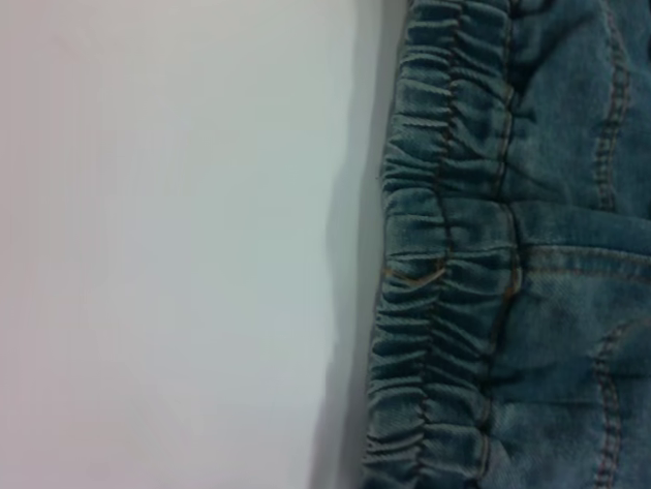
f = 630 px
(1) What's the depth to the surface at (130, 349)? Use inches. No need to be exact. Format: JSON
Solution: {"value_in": 7}
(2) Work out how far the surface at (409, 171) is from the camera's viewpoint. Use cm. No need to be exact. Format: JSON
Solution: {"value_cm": 21}
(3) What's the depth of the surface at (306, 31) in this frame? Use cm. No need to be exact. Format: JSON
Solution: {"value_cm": 20}
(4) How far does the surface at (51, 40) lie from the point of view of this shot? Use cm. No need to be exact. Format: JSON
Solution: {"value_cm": 17}
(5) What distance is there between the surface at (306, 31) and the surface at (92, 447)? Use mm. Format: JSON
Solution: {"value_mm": 136}
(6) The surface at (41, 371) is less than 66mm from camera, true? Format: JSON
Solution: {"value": false}
